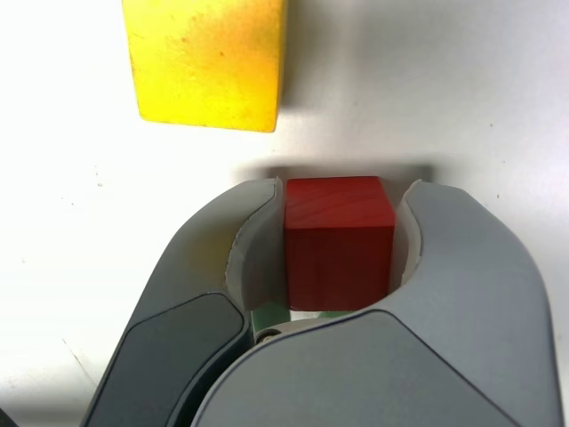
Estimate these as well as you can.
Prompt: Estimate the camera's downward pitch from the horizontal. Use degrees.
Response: Approx. 58 degrees.

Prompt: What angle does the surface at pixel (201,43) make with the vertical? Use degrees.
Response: Approx. 89 degrees.

